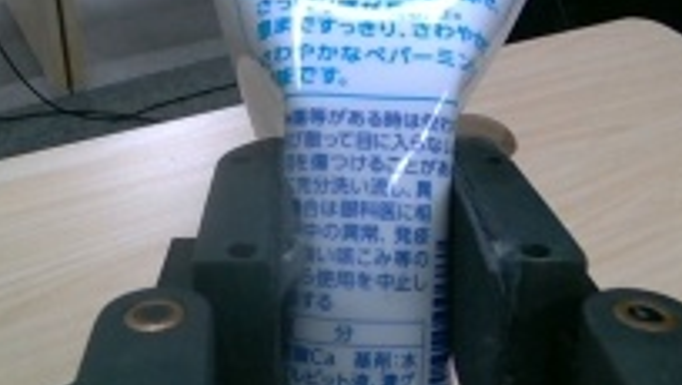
I'd like the distance from the camera to pixel (536,326). Round it.
Looks like 3 inches.

I'd like the distance from the camera to the toothpaste tube at (369,88). Round it.
Looks like 4 inches.

I'd like the distance from the camera to pixel (208,35). Round it.
Looks like 67 inches.

I'd like the distance from the camera to pixel (182,319). Round it.
Looks like 3 inches.

I'd like the distance from the camera to pixel (346,65). Round it.
Looks like 4 inches.

I'd like the distance from the camera to pixel (636,236). Round it.
Looks like 16 inches.

